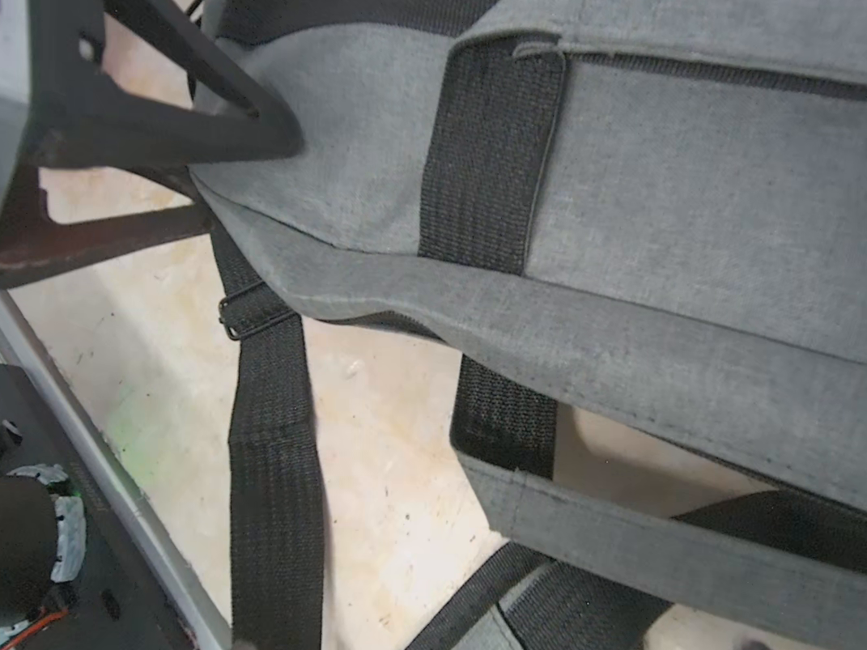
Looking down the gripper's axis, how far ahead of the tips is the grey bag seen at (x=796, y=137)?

3 inches in the pointing direction.

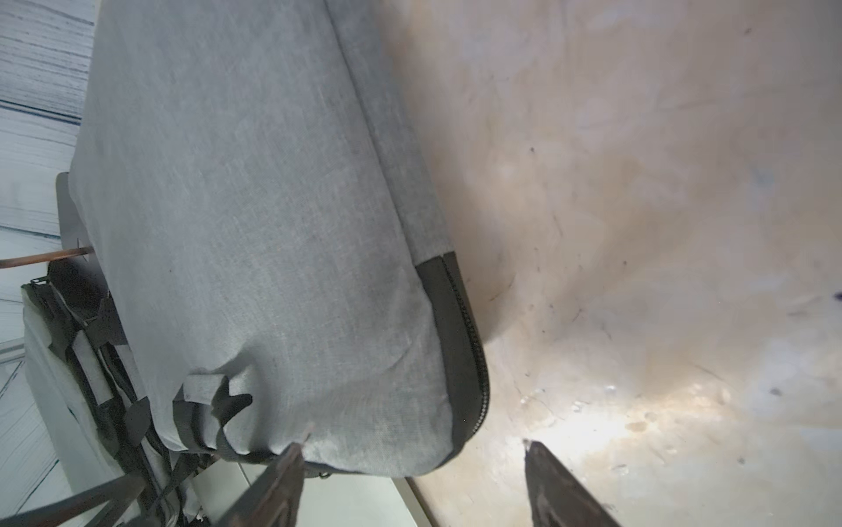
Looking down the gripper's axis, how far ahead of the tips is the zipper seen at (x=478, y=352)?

1 inch in the pointing direction.

